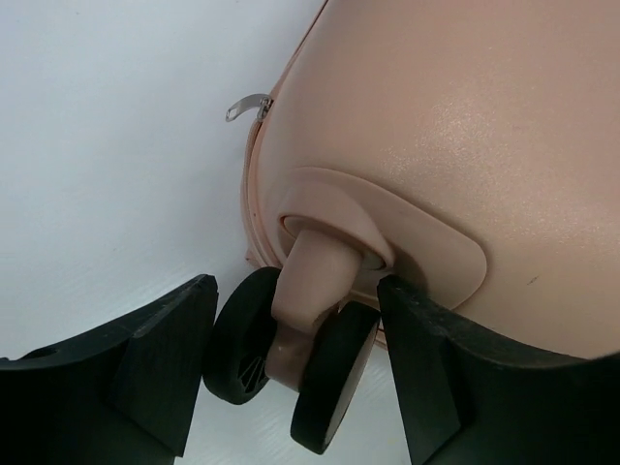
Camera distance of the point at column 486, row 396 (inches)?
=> ~2.4in
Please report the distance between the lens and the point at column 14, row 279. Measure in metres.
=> ~0.272m
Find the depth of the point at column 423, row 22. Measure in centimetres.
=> ~11.9cm
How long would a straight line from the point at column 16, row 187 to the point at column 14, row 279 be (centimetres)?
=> ~6.9cm
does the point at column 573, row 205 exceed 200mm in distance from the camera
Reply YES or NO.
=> NO
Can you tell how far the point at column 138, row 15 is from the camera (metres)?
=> ~0.327m
